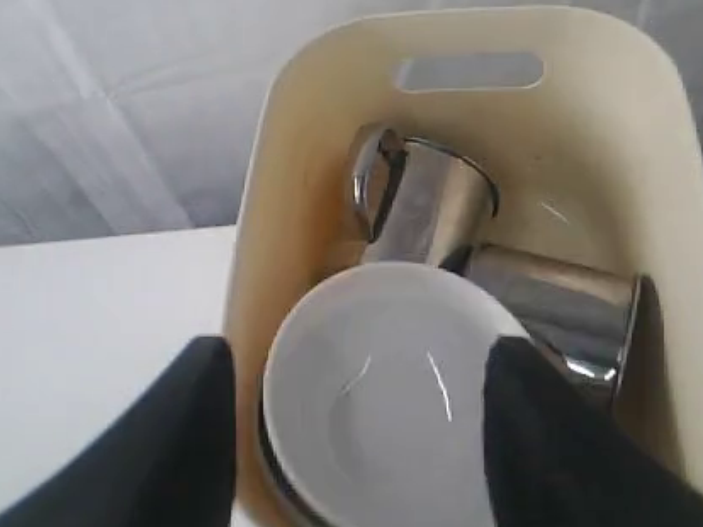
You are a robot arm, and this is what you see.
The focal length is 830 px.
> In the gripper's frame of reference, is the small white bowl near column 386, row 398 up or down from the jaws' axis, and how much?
Go 12.0 cm down.
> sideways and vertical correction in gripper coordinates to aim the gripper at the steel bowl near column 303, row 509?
Move 1.7 cm left and 13.7 cm down.
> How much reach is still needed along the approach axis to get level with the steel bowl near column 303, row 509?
That'd be 12.8 cm.
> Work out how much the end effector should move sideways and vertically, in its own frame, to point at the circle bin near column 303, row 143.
Shift 2.3 cm left and 5.1 cm down.
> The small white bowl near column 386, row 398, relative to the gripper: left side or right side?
For the small white bowl near column 386, row 398, it's right.
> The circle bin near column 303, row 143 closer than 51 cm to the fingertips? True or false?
True
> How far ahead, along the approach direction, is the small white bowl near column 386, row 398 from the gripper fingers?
That'd be 16.7 cm.
